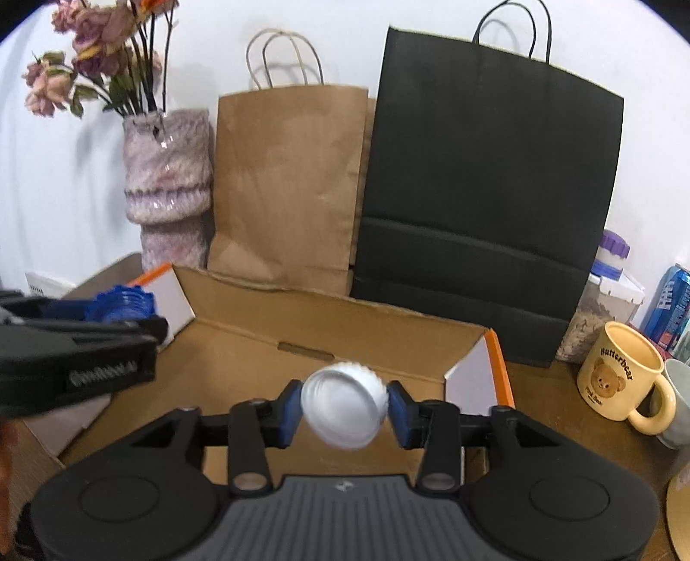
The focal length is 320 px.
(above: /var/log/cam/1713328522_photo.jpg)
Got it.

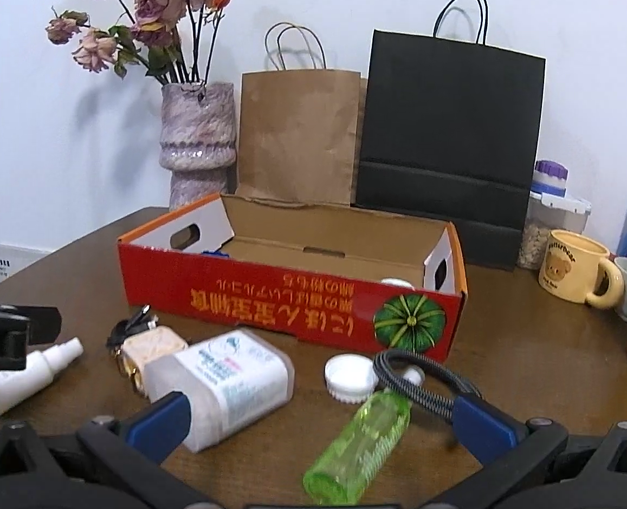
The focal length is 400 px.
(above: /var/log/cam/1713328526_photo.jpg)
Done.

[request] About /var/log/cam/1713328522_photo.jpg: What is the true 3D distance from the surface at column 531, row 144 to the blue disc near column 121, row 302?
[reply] 361 millimeters
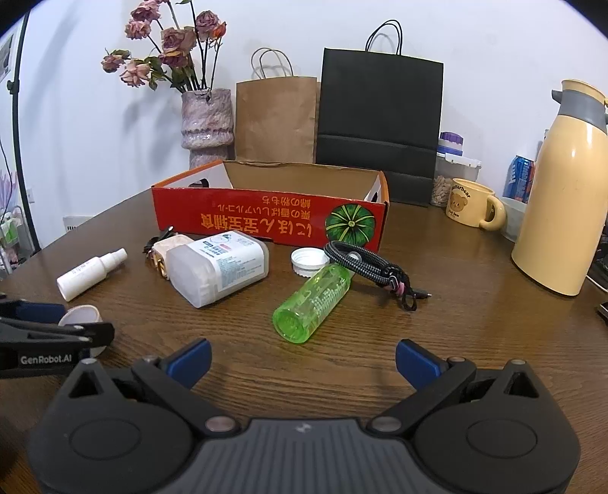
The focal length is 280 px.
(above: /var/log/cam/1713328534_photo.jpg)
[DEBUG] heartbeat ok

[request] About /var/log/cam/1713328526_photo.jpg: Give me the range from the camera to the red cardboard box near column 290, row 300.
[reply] 342 millimeters
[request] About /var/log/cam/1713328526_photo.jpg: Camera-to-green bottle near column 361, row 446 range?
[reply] 207 millimeters
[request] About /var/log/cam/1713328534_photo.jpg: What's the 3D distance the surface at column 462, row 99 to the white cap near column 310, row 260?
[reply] 608 millimeters
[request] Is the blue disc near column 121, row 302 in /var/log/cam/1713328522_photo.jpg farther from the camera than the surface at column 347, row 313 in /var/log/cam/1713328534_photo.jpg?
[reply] no
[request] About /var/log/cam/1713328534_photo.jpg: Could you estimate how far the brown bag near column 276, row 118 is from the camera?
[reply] 584 millimeters
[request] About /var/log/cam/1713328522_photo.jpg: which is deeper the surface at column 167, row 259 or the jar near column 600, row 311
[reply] the surface at column 167, row 259
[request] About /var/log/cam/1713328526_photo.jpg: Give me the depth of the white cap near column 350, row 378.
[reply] 286 millimeters
